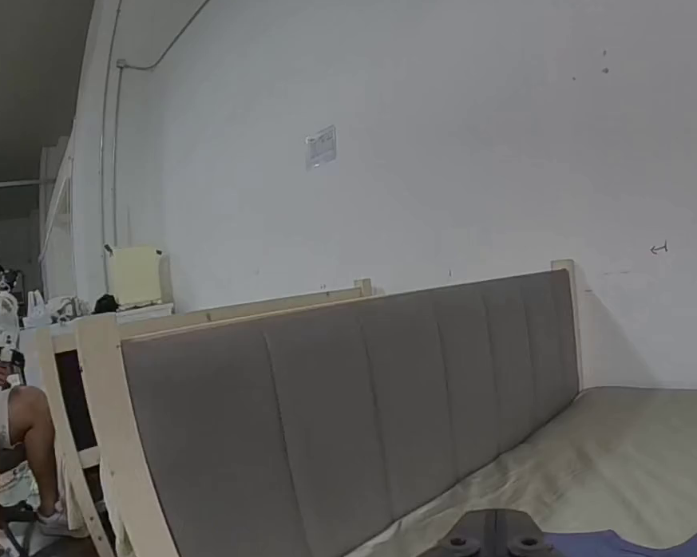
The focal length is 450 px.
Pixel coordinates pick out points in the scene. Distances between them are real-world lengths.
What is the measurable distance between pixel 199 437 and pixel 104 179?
4240 millimetres

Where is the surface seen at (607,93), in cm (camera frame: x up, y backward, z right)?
(55.6, -107.9, 69.8)

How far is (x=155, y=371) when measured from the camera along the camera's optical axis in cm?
46.2

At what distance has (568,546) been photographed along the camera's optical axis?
1.519 feet

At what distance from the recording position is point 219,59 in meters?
2.874

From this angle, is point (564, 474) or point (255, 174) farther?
point (255, 174)

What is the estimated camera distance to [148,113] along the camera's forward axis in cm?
401.0

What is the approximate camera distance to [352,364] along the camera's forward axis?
63.3 cm

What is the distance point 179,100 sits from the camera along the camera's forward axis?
3.406 metres

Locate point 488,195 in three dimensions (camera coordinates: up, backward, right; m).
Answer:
(0.278, -1.412, 0.444)

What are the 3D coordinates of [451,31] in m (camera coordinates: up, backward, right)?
(0.909, -1.480, 0.316)

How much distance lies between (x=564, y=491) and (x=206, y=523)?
0.538 meters

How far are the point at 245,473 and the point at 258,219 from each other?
2114 millimetres

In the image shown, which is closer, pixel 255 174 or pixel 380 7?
pixel 380 7

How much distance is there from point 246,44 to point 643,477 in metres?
2.935

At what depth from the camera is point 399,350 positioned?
69.3 centimetres

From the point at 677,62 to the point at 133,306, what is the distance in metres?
3.795

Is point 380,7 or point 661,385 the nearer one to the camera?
point 661,385

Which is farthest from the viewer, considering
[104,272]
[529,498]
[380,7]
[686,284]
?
[104,272]

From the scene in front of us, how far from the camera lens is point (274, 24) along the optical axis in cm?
237.3

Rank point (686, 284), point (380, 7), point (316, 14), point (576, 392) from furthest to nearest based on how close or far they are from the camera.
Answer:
point (316, 14), point (380, 7), point (576, 392), point (686, 284)

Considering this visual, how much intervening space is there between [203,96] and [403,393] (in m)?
3.026

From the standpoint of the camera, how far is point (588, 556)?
0.427 m
